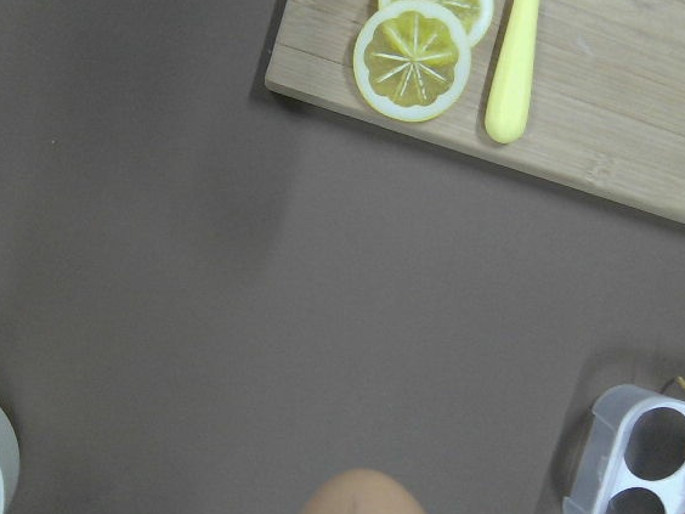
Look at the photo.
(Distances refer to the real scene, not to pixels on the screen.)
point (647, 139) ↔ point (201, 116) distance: 9.6in
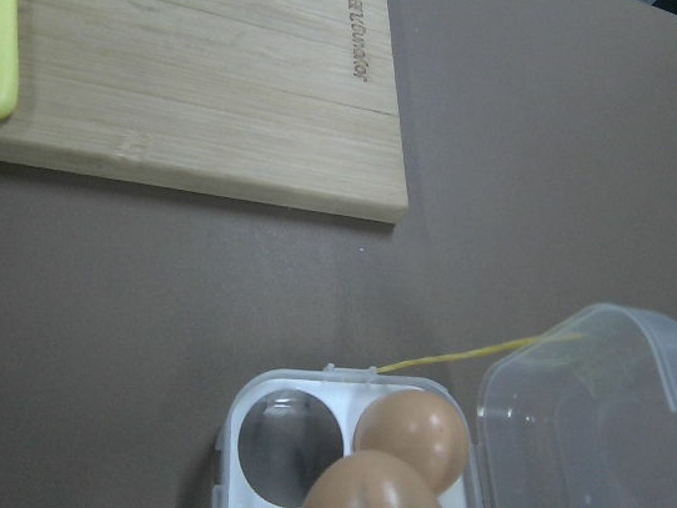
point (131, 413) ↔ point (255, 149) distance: 5.4in
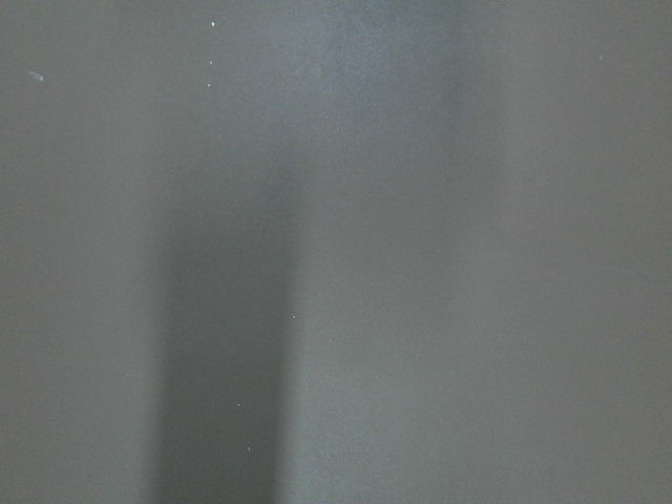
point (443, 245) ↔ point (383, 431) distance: 5.6in
